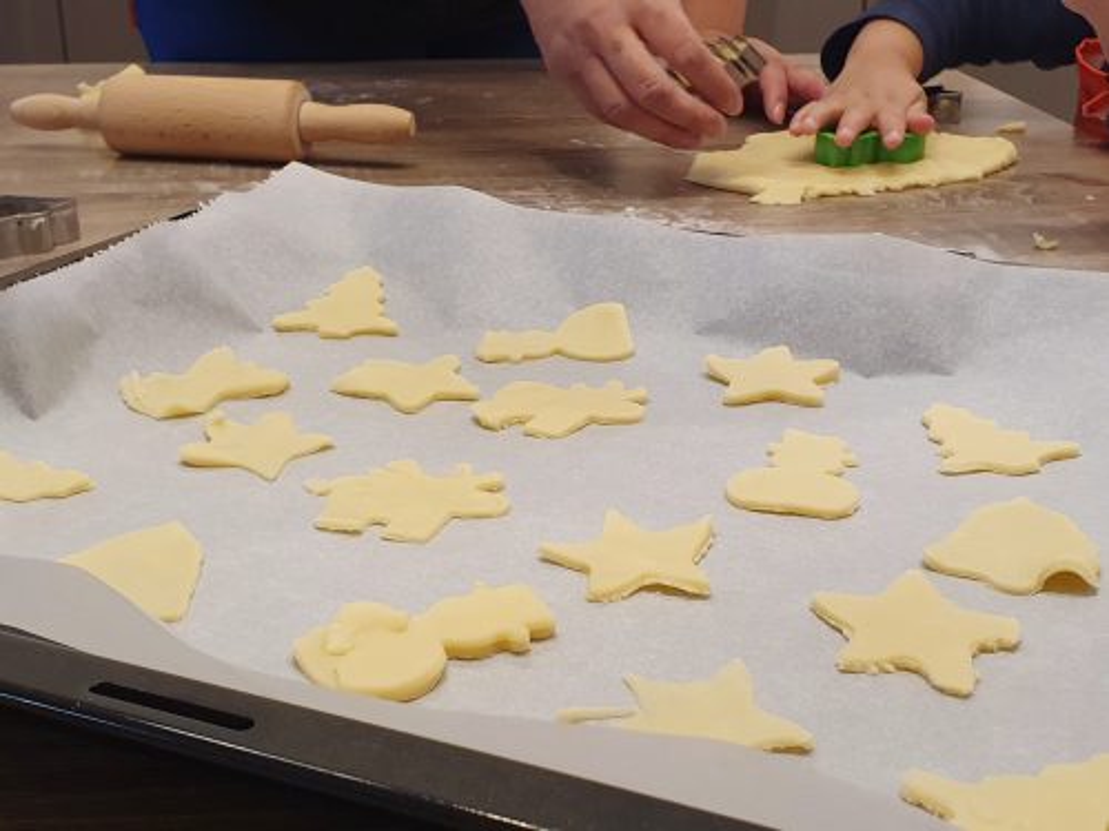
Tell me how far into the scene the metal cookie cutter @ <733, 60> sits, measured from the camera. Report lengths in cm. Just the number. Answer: 140.7
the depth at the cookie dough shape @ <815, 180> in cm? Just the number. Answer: 126.5
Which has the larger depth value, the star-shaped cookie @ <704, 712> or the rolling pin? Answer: rolling pin
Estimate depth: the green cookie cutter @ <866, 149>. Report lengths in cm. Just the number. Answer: 129.2
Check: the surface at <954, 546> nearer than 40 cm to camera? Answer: Nope
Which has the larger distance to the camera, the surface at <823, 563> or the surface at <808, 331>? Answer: surface at <808, 331>
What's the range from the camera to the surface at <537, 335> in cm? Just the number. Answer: 110.4
